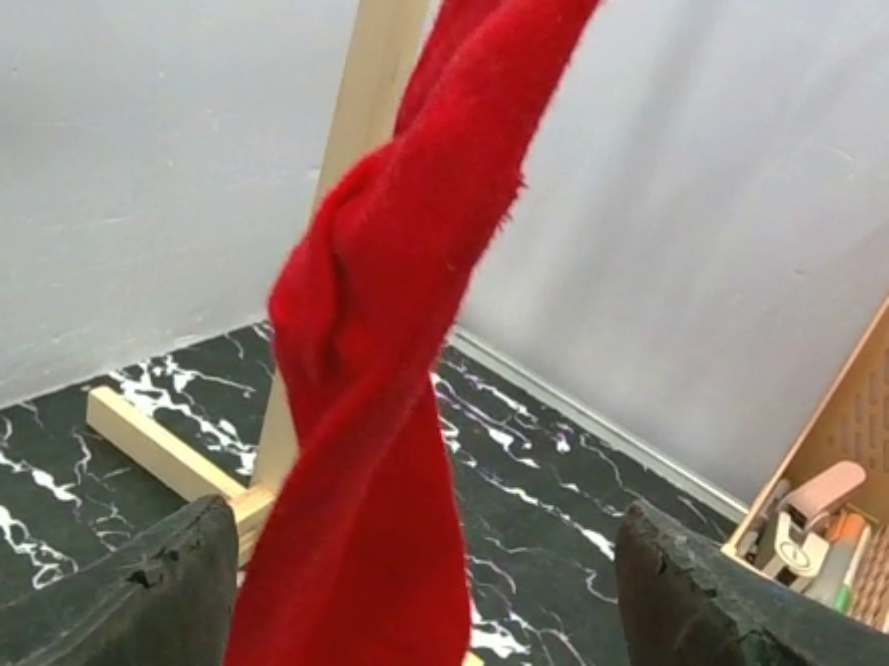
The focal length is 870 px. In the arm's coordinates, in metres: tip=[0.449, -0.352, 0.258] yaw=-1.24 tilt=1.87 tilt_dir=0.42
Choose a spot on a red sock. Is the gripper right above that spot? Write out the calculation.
Red sock: at (350, 634)
Spot straight below the gripper: (423, 516)
Gap right in the image ≈ -0.004 m
Gap up in the image ≈ 0.003 m
Image right, in the arm's axes = (cos(yaw), sin(yaw)) = (cos(-1.24), sin(-1.24)) = (0.325, -0.946)
Image up, in the arm's axes = (-sin(yaw), cos(yaw)) = (0.946, 0.325)
Move = gap right · image right + gap up · image up = -0.004 · (0.325, -0.946) + 0.003 · (0.946, 0.325) = (0.002, 0.005) m
Target = tip + move = (0.449, -0.352) + (0.002, 0.005) = (0.451, -0.347) m
Length of the move = √(0.002² + 0.005²) = 0.005 m
Lined up (within 0.02 m)? 0.005 < 0.02, so yes
